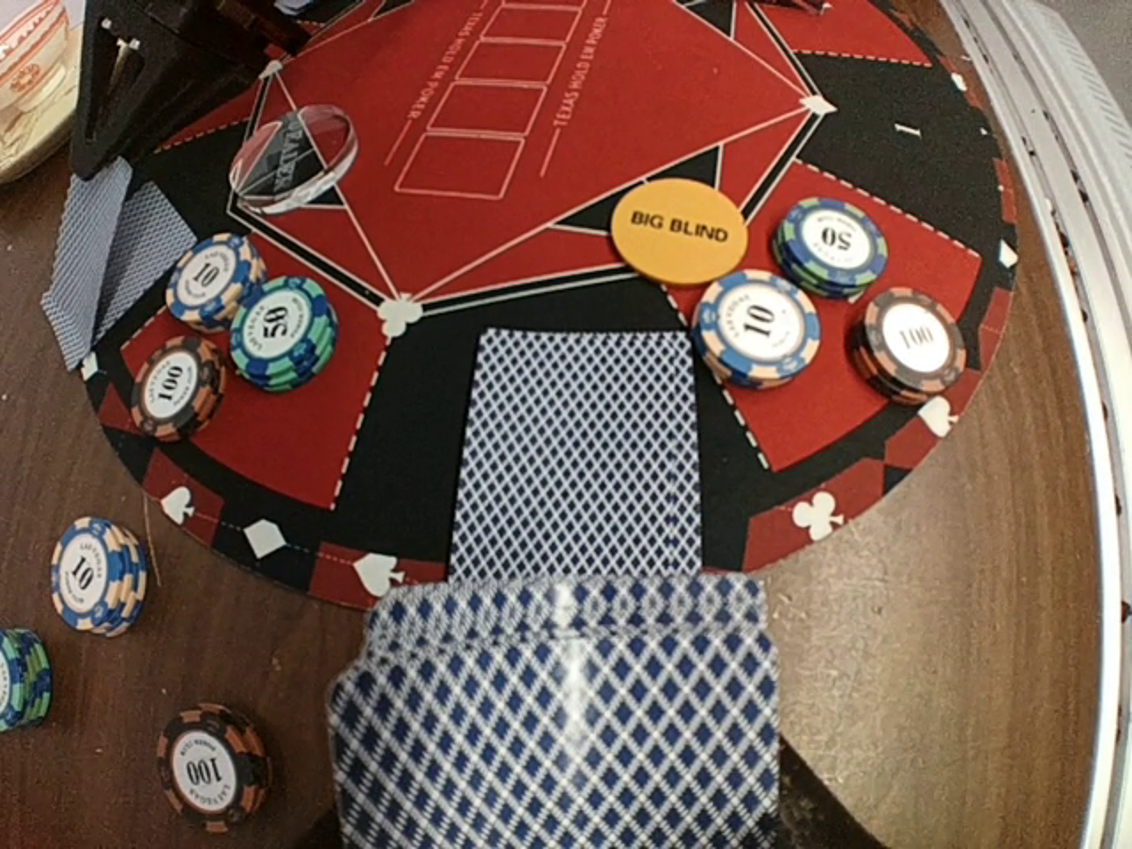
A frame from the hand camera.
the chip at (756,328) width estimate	4.0 cm
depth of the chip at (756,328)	17.8 cm
